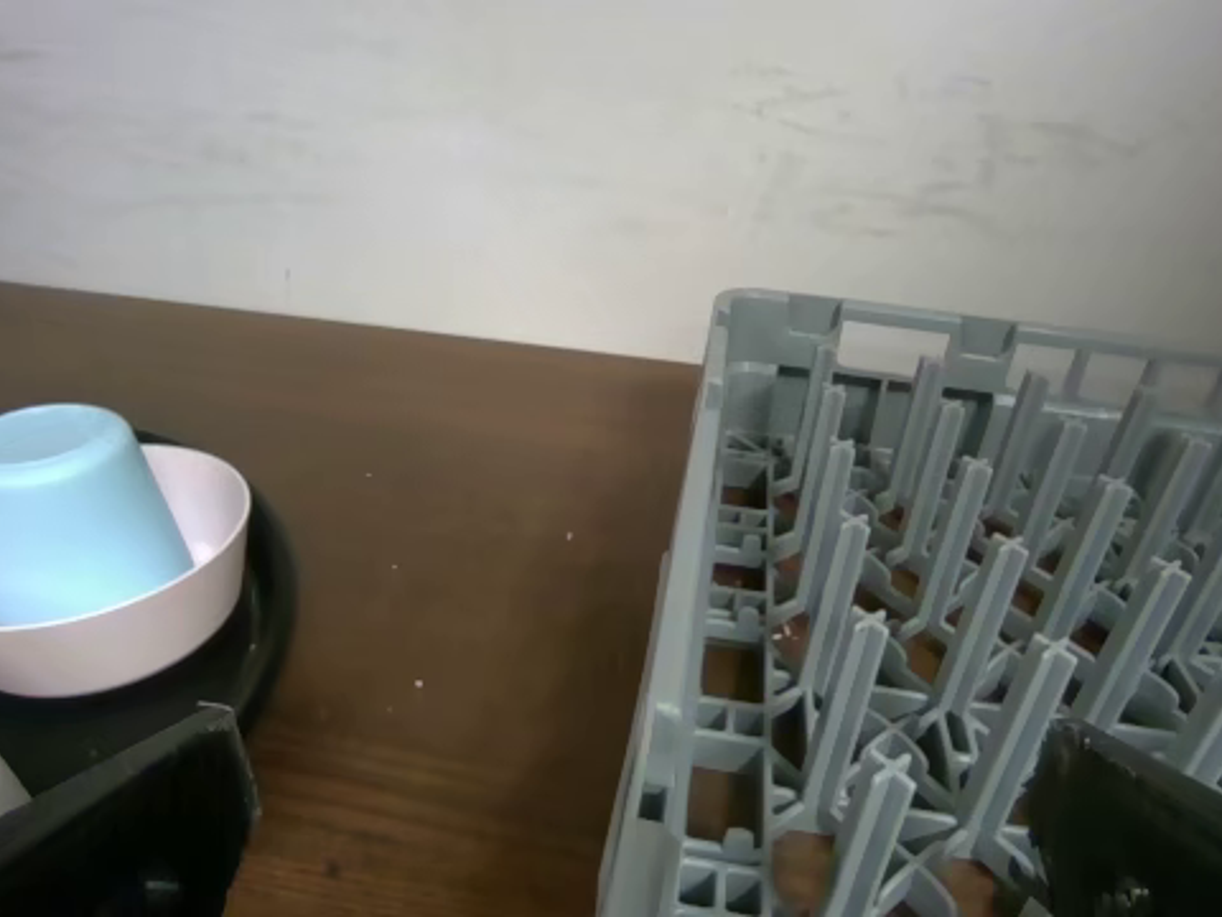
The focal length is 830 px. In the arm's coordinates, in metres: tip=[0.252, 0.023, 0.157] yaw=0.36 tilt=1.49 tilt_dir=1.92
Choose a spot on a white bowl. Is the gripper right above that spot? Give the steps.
White bowl: pixel (90, 653)
Where the gripper would land: below the picture
Offset right in the picture ≈ -0.181 m
Offset up in the picture ≈ 0.147 m
Picture right, in the arm's axes = (cos(yaw), sin(yaw)) = (cos(0.36), sin(0.36)) = (0.936, 0.352)
Picture up, in the arm's axes = (-sin(yaw), cos(yaw)) = (-0.352, 0.936)
Move = offset right × picture right + offset up × picture up = -0.181 × (0.936, 0.352) + 0.147 × (-0.352, 0.936) = (-0.221, 0.074) m
Target = tip + move = (0.252, 0.023) + (-0.221, 0.074) = (0.031, 0.097) m
Distance to move = √((-0.221)² + 0.074²) = 0.233 m
Lined up (within 0.02 m)? 0.233 ≥ 0.02, so no
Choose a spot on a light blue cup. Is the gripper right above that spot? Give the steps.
Light blue cup: pixel (72, 546)
Where the gripper would land: below the picture
Offset right in the picture ≈ -0.191 m
Offset up in the picture ≈ 0.167 m
Picture right, in the arm's axes = (cos(yaw), sin(yaw)) = (cos(0.36), sin(0.36)) = (0.936, 0.352)
Picture up, in the arm's axes = (-sin(yaw), cos(yaw)) = (-0.352, 0.936)
Move = offset right × picture right + offset up × picture up = -0.191 × (0.936, 0.352) + 0.167 × (-0.352, 0.936) = (-0.238, 0.089) m
Target = tip + move = (0.252, 0.023) + (-0.238, 0.089) = (0.014, 0.112) m
Distance to move = √((-0.238)² + 0.089²) = 0.254 m
Lined up (within 0.02 m)? 0.254 ≥ 0.02, so no
